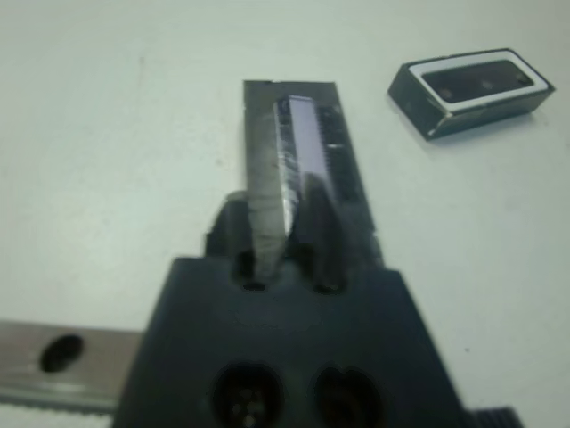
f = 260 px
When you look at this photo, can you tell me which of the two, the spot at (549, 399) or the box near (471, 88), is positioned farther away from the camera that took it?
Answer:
That would be the box near (471, 88).
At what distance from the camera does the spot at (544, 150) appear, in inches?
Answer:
I'd estimate 6.8 inches.
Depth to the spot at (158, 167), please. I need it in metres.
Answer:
That's 0.145 metres.
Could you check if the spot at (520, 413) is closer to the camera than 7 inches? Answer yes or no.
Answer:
yes
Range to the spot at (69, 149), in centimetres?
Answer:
Depth: 14.7 centimetres.
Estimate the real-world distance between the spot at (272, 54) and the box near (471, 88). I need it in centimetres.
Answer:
I get 13.6 centimetres.
